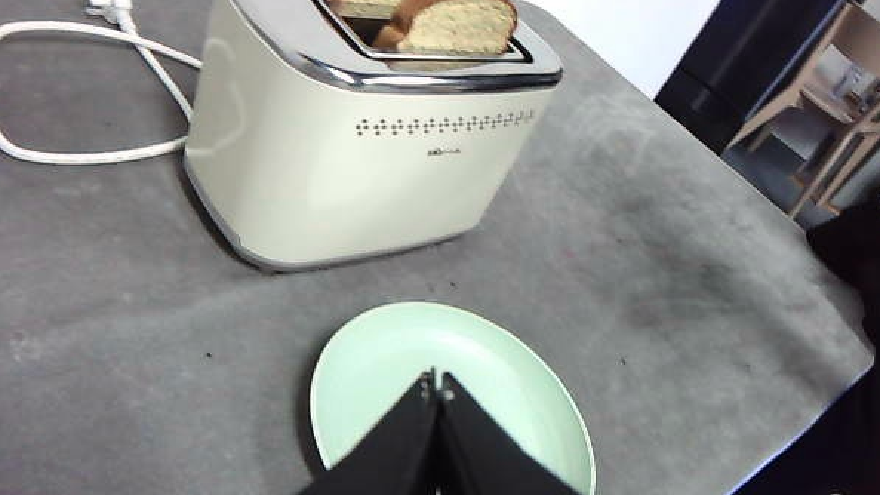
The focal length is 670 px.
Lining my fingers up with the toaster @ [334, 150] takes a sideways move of 0.064 meters to the left.
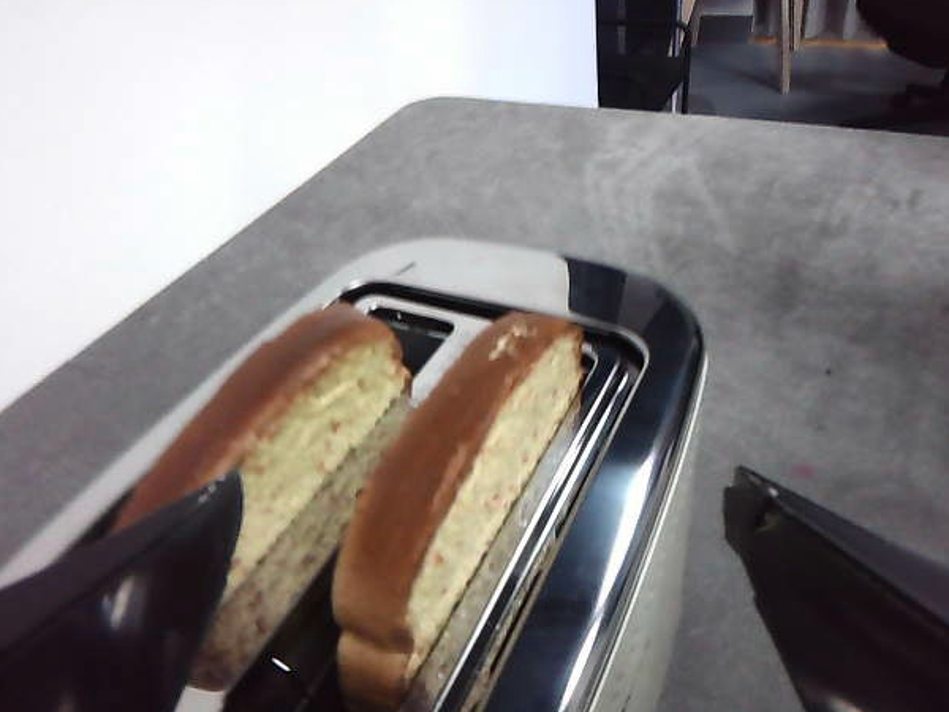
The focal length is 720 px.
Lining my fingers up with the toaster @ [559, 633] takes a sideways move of 0.016 meters to the right.
